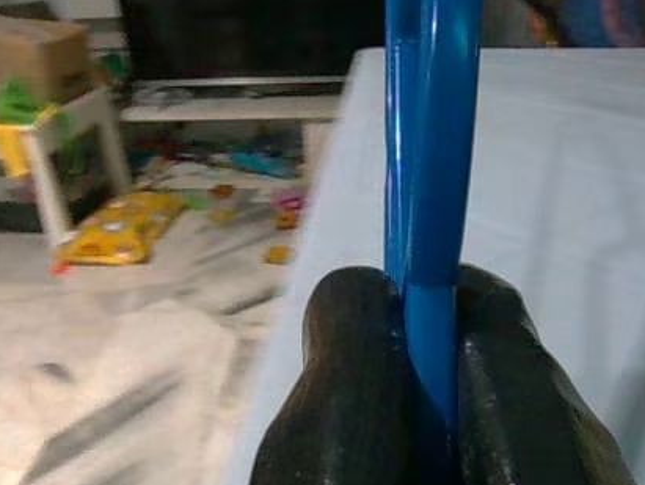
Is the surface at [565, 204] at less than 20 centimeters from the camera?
no

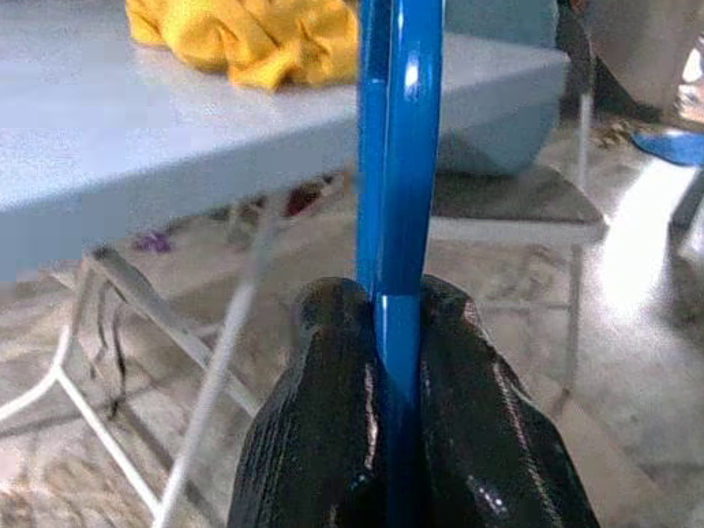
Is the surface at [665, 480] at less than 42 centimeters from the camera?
no

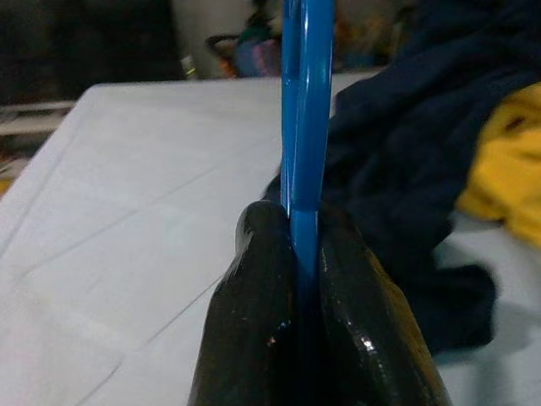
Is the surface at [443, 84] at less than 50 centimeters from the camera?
yes

